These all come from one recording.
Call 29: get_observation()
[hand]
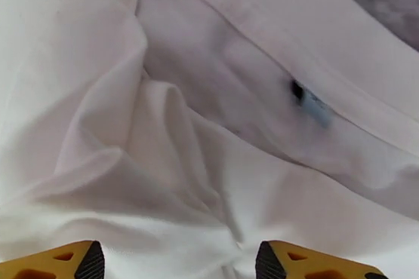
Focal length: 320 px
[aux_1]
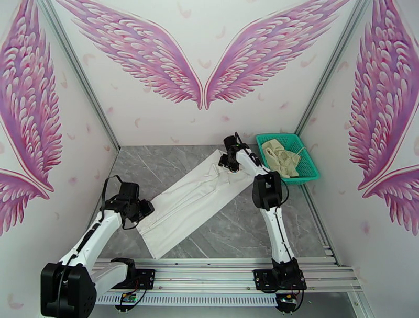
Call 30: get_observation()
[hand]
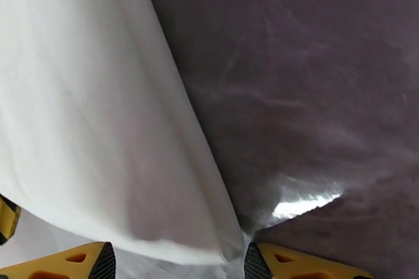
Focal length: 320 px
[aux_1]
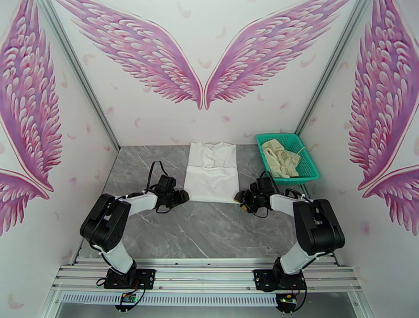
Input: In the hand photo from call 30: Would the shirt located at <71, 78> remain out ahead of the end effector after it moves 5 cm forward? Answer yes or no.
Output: No.
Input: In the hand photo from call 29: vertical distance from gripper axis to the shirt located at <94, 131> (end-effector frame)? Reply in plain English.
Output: Viewed through the wrist-mounted camera, the shirt located at <94, 131> is displaced vertically from the gripper's boresight by 2.9 cm up.
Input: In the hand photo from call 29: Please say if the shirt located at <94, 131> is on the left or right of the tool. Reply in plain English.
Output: With the gripper as reference, the shirt located at <94, 131> sits to the left.
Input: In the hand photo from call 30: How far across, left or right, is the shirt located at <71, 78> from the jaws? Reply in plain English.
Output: Compared with the fingertips, the shirt located at <71, 78> sits off to the side by 3.3 cm to the left.
